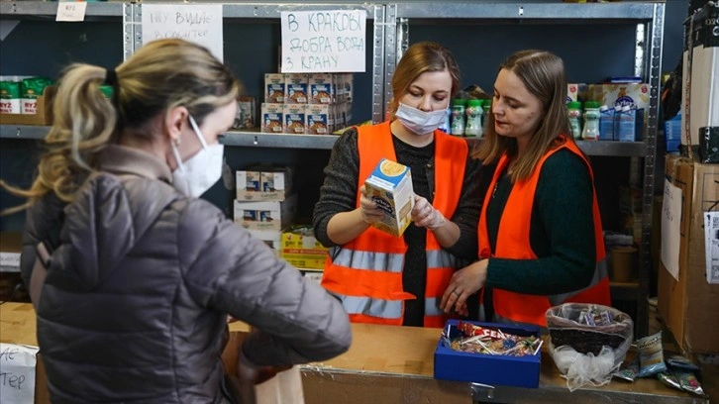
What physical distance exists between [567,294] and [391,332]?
0.52 metres

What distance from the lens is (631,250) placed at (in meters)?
2.90

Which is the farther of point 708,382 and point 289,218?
point 289,218

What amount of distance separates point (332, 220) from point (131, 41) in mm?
1270

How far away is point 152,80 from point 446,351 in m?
0.97

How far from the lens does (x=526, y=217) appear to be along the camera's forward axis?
211cm

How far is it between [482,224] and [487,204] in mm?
62

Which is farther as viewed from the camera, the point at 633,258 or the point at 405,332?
the point at 633,258

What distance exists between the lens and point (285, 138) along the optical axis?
9.63 ft

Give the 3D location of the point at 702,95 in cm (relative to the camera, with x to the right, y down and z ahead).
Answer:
(84, -26, 190)

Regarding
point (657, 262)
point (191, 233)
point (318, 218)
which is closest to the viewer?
point (191, 233)

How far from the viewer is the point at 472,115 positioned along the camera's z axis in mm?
2785

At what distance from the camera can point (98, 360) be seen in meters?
1.18

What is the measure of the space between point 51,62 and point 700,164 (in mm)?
2968

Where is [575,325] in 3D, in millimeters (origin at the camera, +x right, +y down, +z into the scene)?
(513, 292, 1827)

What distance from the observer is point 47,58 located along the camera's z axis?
3.67 meters

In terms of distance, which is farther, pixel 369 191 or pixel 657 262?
pixel 657 262

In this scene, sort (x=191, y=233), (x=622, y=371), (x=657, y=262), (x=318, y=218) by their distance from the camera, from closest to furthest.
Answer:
(x=191, y=233) → (x=622, y=371) → (x=318, y=218) → (x=657, y=262)

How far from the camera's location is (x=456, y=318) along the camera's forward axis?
235cm

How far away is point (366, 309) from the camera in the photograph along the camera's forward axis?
2283 millimetres

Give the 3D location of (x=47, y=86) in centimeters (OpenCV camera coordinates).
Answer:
(-130, -48, 321)

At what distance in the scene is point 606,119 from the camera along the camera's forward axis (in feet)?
9.00

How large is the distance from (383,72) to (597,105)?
772mm
